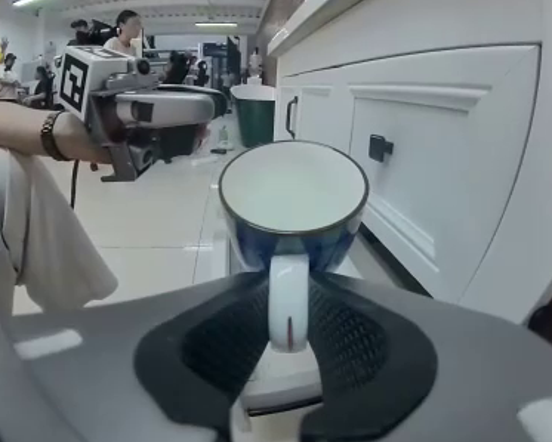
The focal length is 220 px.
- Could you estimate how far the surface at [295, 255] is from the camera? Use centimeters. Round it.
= 10
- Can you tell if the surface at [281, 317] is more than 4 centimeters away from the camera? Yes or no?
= yes
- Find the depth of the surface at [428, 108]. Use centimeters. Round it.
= 16
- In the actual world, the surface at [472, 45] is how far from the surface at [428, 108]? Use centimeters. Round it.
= 7
